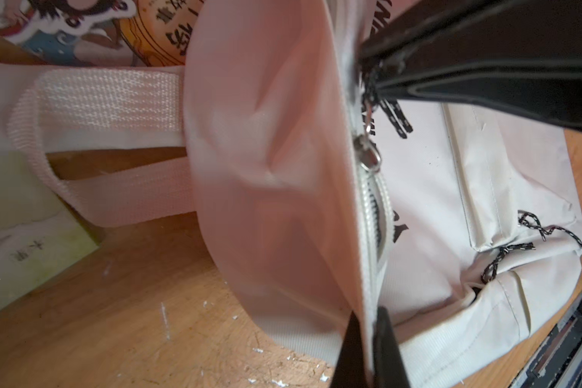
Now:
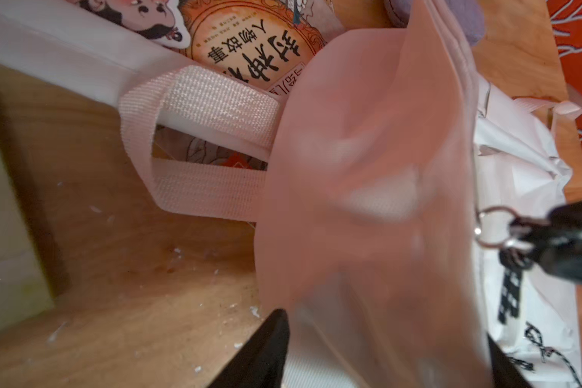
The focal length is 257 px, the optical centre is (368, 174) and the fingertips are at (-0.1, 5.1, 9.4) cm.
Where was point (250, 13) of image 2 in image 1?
out of view
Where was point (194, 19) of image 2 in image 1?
out of view
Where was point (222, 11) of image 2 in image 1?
out of view
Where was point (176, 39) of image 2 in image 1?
[122, 9]
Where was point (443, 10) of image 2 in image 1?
out of view
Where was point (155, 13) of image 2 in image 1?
out of view
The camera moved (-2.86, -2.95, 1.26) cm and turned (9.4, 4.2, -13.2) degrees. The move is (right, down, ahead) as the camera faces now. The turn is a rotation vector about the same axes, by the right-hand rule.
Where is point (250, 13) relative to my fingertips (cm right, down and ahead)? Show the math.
Match in image 1: out of view, so can't triangulate
Estimated depth ≈ 18.9 cm
Right of the camera ≈ -8.7 cm
Down from the camera ≈ -11.1 cm
Offset = (right, down, depth) − fingertips = (-8.7, -11.1, 18.9) − (-0.1, 5.1, 9.4) = (-8.6, -16.2, 9.5) cm
Between the fingers? no
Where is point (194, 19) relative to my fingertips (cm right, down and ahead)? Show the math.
Match in image 1: out of view, so can't triangulate
Estimated depth ≈ 16.8 cm
Right of the camera ≈ -11.4 cm
Down from the camera ≈ -9.5 cm
Offset = (right, down, depth) − fingertips = (-11.4, -9.5, 16.8) − (-0.1, 5.1, 9.4) = (-11.3, -14.6, 7.4) cm
Between the fingers? no
